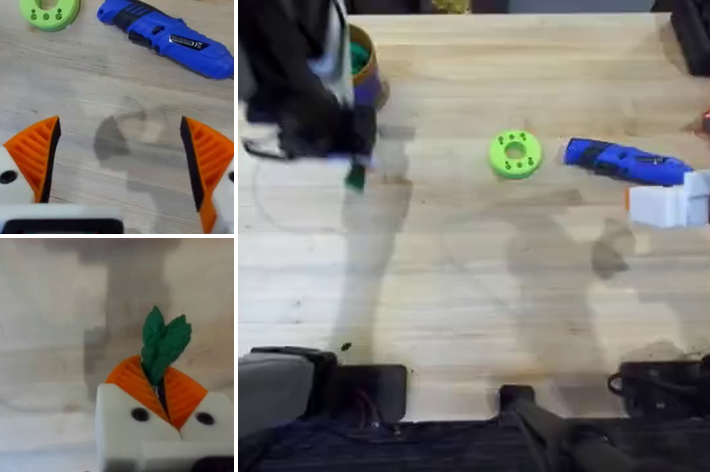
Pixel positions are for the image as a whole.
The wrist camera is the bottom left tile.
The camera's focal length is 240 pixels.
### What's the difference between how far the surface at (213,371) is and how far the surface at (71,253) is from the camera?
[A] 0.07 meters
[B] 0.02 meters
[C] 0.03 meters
[A]

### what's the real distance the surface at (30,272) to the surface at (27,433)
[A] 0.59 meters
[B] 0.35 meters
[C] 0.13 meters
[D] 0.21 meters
[D]

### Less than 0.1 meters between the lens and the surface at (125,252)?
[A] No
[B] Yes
[A]

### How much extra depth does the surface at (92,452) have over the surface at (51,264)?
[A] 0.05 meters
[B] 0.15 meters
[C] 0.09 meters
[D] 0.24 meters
[C]

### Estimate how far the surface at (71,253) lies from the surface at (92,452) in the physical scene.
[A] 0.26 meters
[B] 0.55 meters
[A]

